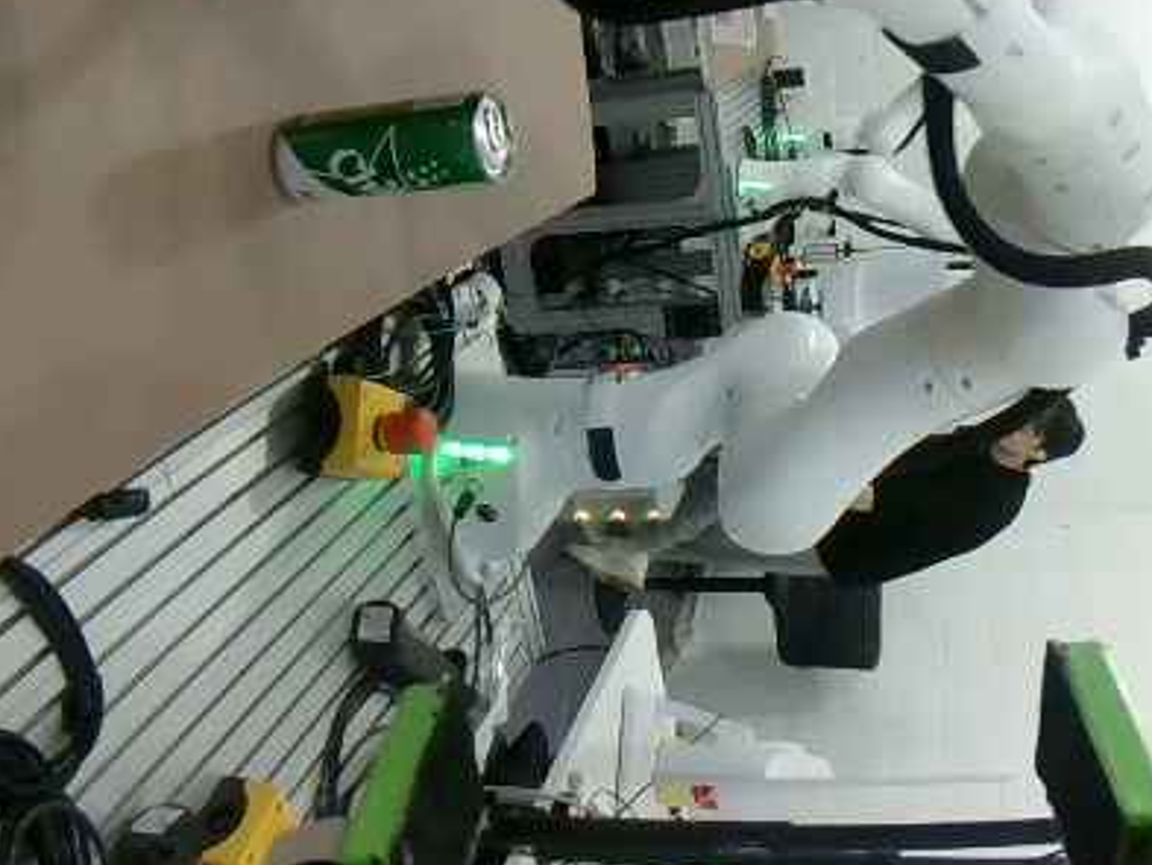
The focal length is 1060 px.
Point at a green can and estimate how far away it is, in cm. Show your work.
Pixel: (449, 142)
Edge pixels: (388, 104), (398, 192)
Apparent size = √((398 − 388)² + (192 − 104)²) = 89 px
Physical size ≈ 4.9 cm
Distance from the camera = focal length × physical size / apparent size = 1060 × 4.9 / 89 = 58.4 cm
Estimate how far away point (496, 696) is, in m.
1.117
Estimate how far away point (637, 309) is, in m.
3.053
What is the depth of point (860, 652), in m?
3.769
